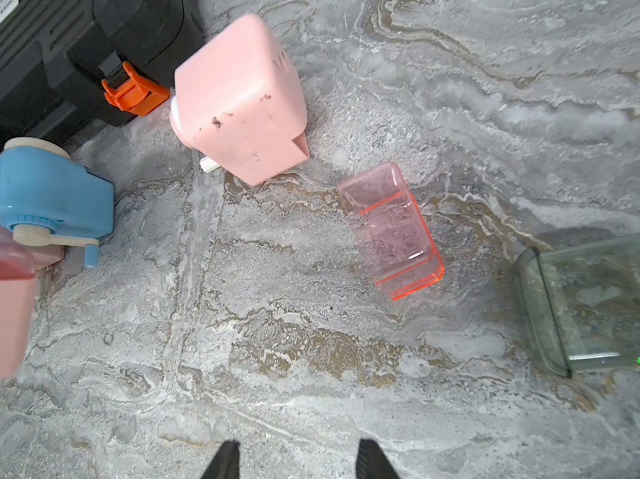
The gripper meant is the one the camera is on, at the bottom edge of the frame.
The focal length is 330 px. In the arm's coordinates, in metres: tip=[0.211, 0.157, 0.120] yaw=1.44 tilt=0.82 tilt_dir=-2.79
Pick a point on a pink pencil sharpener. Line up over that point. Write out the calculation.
Pink pencil sharpener: pixel (237, 105)
Spot straight below the gripper: (388, 409)
Error right in the image: about -0.056 m
Error up in the image: about 0.150 m
Image right, in the arm's axes = (cos(yaw), sin(yaw)) = (cos(1.44), sin(1.44)) = (0.130, 0.991)
Image up, in the arm's axes = (-sin(yaw), cos(yaw)) = (-0.991, 0.130)
Move = error right * image right + error up * image up = -0.056 * (0.130, 0.991) + 0.150 * (-0.991, 0.130) = (-0.156, -0.036) m
Target = tip + move = (0.211, 0.157) + (-0.156, -0.036) = (0.055, 0.121) m
Distance to move = sqrt((-0.156)^2 + (-0.036)^2) = 0.160 m
Already lined up (within 0.02 m)? 0.160 >= 0.02, so no
